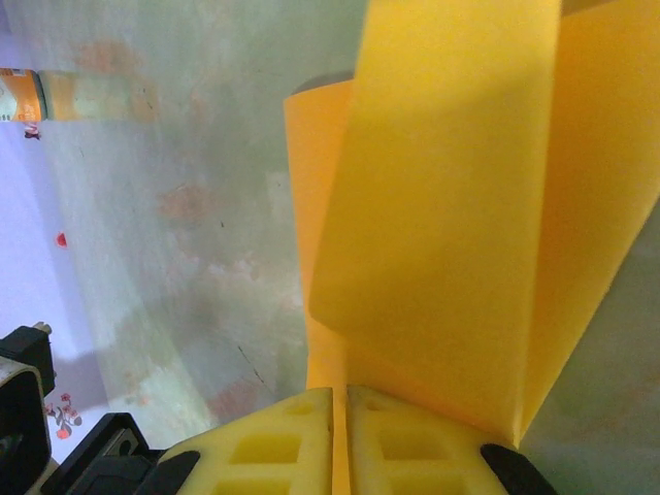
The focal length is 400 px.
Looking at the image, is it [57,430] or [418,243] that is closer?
[418,243]

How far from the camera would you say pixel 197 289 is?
17.3 centimetres

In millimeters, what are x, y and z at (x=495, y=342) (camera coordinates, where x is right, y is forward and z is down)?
(26, 63, 15)

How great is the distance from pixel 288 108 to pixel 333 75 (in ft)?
0.054

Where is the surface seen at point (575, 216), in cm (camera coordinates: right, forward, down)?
(3.2, 5.2, -0.4)

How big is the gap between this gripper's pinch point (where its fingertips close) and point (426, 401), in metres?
0.025

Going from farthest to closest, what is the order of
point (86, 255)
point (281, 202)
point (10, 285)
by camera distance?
point (10, 285), point (86, 255), point (281, 202)

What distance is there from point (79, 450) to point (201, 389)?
0.062m

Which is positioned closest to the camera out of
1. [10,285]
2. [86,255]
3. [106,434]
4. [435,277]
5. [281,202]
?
[435,277]

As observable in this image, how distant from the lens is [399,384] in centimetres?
8.0

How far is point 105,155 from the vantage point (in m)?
0.257

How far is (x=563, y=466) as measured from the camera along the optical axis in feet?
0.201

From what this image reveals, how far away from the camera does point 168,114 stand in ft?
0.518

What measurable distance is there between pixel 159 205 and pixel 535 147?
0.178 meters

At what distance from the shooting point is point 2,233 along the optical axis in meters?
0.593

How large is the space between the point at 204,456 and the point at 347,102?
0.066 metres

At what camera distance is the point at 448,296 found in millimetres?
67

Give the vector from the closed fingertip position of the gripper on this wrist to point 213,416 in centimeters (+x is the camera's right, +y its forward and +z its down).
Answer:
(-6.0, 10.1, 4.5)

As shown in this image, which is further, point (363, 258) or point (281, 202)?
point (281, 202)

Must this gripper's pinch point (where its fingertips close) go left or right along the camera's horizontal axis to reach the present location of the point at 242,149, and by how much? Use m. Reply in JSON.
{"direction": "left", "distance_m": 0.028}

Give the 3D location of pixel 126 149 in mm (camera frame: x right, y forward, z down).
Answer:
(-112, 217, -54)

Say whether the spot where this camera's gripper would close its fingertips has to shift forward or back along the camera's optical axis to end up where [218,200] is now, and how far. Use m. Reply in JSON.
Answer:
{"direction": "forward", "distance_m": 0.046}

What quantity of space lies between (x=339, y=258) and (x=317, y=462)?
0.128 ft

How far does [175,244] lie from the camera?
0.606 feet

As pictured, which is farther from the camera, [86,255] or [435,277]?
[86,255]

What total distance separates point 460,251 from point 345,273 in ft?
0.091

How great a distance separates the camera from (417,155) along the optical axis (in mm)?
65
